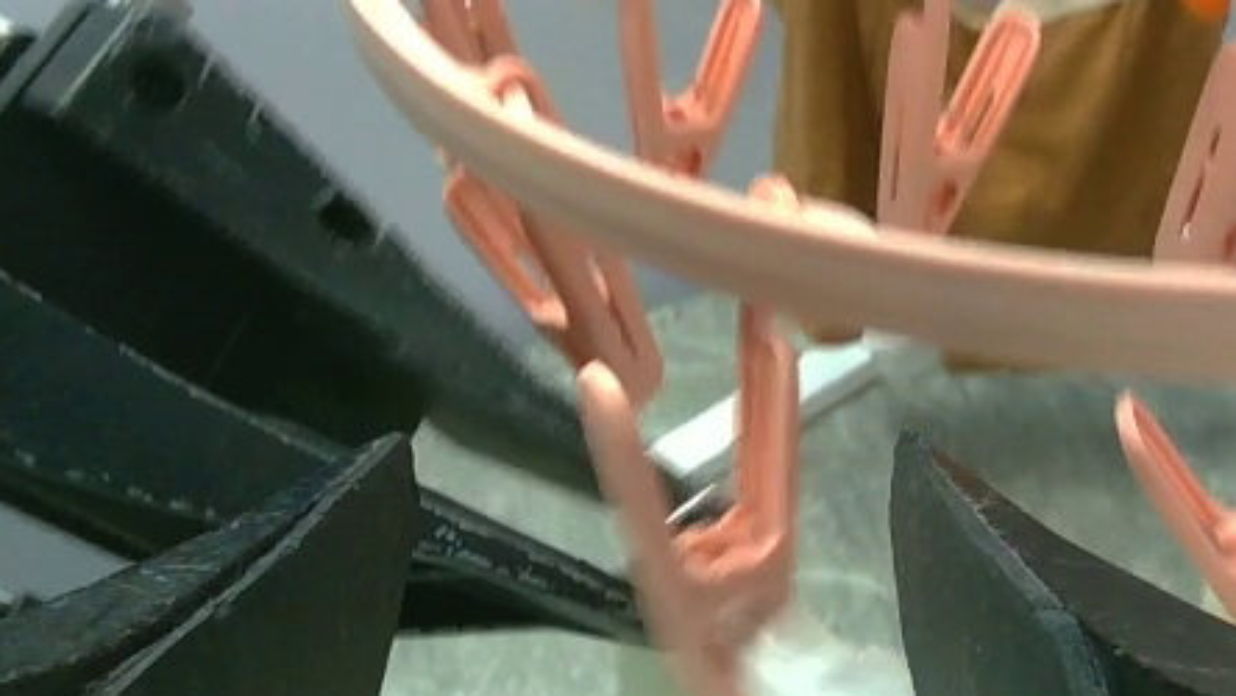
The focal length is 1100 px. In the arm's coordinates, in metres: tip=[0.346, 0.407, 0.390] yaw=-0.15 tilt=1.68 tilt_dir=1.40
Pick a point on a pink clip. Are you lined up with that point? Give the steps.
Pink clip: pixel (727, 544)
Spot straight below the gripper: (653, 476)
Offset right in the picture ≈ 0.005 m
Offset up in the picture ≈ 0.007 m (measured in the arm's xy plane; from this camera angle, the point appears below the landing spot)
Picture right, in the arm's axes = (cos(yaw), sin(yaw)) = (cos(-0.15), sin(-0.15)) = (0.989, -0.149)
Picture up, in the arm's axes = (-sin(yaw), cos(yaw)) = (0.149, 0.989)
Move = offset right × picture right + offset up × picture up = 0.005 × (0.989, -0.149) + 0.007 × (0.149, 0.989) = (0.006, 0.006) m
Goal = tip + move = (0.346, 0.407) + (0.006, 0.006) = (0.352, 0.413) m
Distance to move = √(0.006² + 0.006²) = 0.008 m
Lined up (within 0.02 m)? 0.008 < 0.02, so yes
